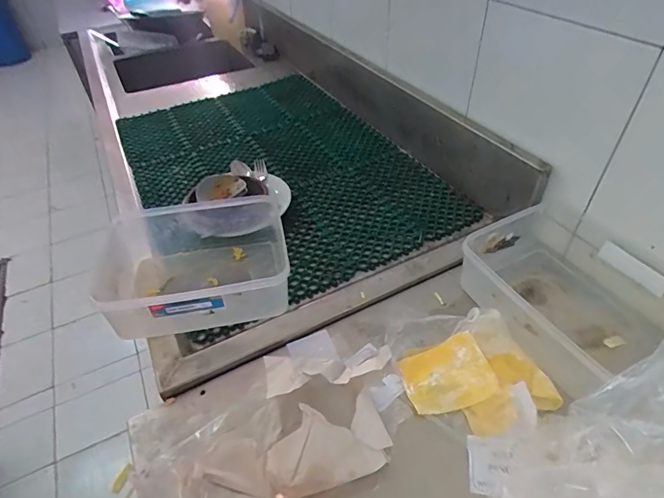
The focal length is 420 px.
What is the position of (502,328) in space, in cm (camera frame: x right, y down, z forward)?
(24.2, 11.3, 59.2)

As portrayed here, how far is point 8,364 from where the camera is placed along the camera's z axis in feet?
5.332

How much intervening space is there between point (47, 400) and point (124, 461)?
1.350ft

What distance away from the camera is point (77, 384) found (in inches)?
60.36

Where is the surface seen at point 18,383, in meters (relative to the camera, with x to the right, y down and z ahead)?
(-1.183, 0.508, 1.565)

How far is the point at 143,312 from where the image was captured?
59.3 cm

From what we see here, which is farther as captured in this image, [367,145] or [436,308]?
[367,145]

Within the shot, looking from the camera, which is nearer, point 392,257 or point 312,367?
point 312,367

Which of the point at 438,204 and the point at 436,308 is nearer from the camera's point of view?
the point at 436,308

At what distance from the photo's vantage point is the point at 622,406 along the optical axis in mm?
470

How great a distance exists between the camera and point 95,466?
133.1 centimetres

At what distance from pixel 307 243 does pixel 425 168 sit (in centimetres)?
34.7

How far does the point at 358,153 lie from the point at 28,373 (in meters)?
1.536

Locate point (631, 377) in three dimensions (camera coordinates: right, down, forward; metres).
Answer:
(0.332, 0.143, 0.462)

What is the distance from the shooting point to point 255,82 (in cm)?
150.8

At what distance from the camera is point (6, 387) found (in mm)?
1556

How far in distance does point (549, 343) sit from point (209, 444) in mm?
466

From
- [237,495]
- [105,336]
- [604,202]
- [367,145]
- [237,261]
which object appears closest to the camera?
[237,495]

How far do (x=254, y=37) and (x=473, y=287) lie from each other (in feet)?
5.148

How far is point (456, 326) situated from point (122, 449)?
1275mm

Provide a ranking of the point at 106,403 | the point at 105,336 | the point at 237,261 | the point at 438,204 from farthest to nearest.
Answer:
the point at 105,336
the point at 106,403
the point at 438,204
the point at 237,261

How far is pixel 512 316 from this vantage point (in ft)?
1.922

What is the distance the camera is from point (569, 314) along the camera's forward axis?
25.40 inches
